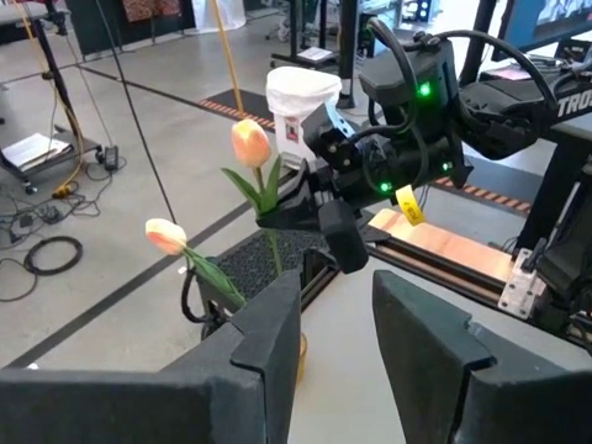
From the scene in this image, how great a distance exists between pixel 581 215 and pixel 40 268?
2257 millimetres

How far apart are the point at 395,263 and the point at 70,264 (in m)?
1.839

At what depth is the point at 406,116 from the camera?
0.336 metres

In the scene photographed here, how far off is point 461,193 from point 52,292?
2.305 m

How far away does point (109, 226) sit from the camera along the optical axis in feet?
7.525

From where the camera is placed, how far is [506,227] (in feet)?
7.147

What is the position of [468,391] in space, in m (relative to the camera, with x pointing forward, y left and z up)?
(0.060, -0.026, -0.026)

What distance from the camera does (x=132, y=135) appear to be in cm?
322.1

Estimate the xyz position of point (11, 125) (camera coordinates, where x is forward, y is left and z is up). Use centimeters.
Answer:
(329.2, 234.1, 79.8)

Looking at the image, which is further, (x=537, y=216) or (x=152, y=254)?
(x=152, y=254)

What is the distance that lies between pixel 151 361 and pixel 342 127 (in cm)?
152.5

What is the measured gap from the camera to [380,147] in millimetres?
369

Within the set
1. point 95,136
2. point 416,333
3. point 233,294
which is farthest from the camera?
point 95,136

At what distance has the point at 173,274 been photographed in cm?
198.5

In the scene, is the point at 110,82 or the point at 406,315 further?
the point at 110,82

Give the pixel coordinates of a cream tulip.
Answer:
(252, 146)

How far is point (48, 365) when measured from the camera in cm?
158.1

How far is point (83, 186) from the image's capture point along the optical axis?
2.629 meters
